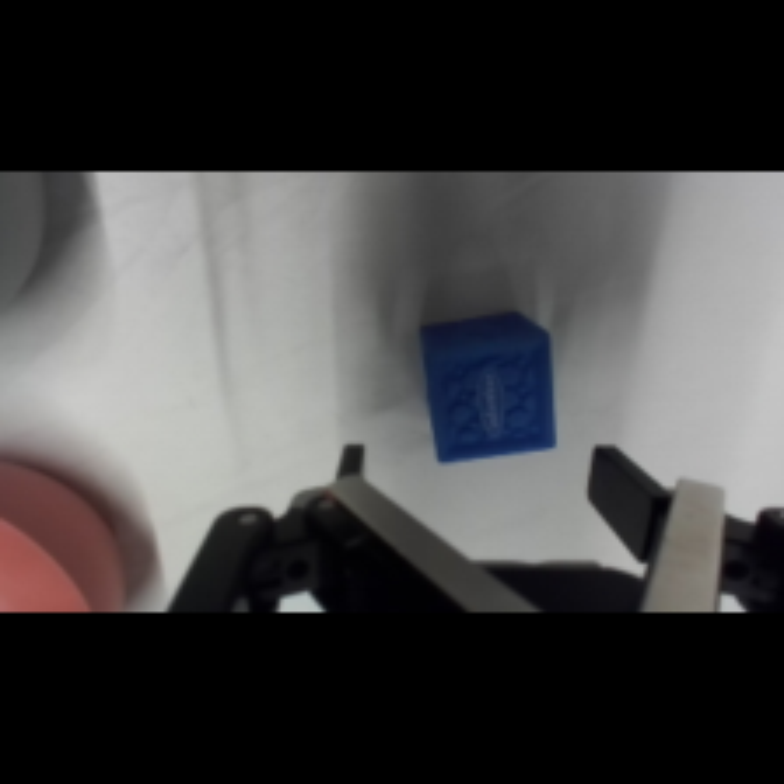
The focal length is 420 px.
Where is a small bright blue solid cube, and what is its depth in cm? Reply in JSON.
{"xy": [488, 379], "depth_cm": 17.8}
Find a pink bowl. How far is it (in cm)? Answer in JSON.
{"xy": [40, 509], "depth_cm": 22.0}
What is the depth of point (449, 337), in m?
0.194
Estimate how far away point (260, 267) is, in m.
0.218
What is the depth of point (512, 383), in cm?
17.8
